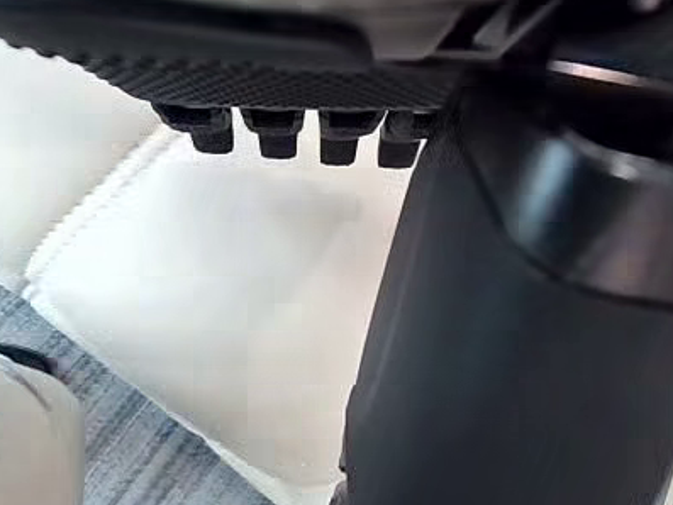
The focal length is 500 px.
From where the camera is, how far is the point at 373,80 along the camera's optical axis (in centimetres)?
6.3

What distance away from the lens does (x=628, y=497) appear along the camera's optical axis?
64 millimetres

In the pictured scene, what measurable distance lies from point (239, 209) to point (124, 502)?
0.475 meters

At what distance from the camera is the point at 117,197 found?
0.733ft

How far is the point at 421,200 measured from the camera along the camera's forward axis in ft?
0.220

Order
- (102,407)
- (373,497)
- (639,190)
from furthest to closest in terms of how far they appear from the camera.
(102,407), (373,497), (639,190)

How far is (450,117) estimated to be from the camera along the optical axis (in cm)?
6.2

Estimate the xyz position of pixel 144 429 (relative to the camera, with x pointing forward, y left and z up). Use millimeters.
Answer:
(579, 217, -199)

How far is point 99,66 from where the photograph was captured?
0.208 ft

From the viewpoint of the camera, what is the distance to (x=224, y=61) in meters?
0.060

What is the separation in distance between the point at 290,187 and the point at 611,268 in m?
0.196

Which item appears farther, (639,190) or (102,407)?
(102,407)

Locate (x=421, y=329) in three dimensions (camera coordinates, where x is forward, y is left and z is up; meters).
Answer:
(0.065, -0.011, -0.010)

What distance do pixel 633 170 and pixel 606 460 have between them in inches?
1.36

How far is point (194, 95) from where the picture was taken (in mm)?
71

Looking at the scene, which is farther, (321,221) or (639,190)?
(321,221)

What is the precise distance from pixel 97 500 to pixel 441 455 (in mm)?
603

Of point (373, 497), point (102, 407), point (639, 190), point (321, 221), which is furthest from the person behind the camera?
point (102, 407)

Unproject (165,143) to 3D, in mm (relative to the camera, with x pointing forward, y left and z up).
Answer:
(231, 80, 51)

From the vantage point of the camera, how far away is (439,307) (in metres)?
0.063

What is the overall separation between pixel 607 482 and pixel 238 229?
0.193m

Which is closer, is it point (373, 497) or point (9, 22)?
point (9, 22)

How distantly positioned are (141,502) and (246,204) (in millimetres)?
479
